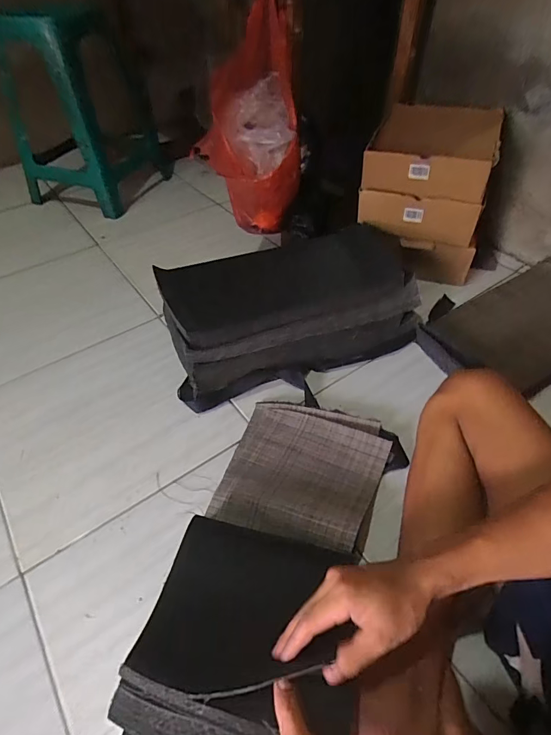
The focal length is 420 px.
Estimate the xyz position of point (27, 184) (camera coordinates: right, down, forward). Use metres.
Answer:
(-0.872, -0.642, 1.461)

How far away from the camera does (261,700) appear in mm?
375

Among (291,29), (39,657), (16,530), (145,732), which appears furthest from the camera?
(291,29)

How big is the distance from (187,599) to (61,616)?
0.206 metres

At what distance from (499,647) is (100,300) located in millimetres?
1037

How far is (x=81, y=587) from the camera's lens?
576 mm

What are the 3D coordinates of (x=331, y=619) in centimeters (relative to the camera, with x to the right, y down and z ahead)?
(5.0, 22.2, 36.6)

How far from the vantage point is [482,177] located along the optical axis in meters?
0.878

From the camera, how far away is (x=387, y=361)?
867mm

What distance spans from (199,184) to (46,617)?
51.21 inches

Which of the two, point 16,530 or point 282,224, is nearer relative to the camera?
point 16,530

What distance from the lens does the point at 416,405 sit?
0.774 meters

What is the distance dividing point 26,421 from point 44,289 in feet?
1.446

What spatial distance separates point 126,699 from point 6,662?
236 millimetres

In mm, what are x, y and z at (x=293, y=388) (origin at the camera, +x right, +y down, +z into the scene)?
(35, 41, 820)

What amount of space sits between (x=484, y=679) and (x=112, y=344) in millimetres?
876

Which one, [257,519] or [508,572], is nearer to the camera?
[508,572]

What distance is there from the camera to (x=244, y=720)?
0.367 meters

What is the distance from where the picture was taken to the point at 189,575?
20.00 inches

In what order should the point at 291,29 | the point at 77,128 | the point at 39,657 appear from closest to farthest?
1. the point at 39,657
2. the point at 291,29
3. the point at 77,128

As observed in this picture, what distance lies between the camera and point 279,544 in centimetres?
55.8

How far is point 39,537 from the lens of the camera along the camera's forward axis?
623 mm

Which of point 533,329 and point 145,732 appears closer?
point 145,732
